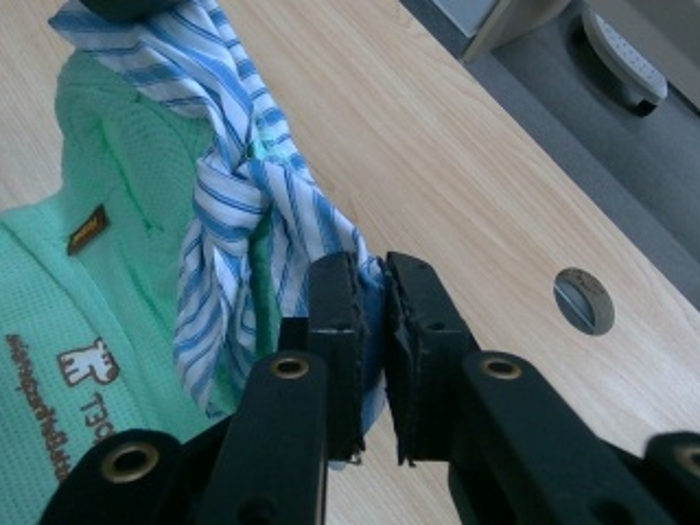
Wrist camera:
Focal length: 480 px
[INFO] point [407, 311] observed depth: 0.08m
[INFO] closer: point [42, 298] or point [173, 25]: Point [173, 25]
[INFO] nearer of point [267, 235] and point [626, 112]: Point [267, 235]
[INFO] point [108, 99] observed depth: 0.13m
[INFO] distance between point [626, 112] and point [267, 235]: 1.70m
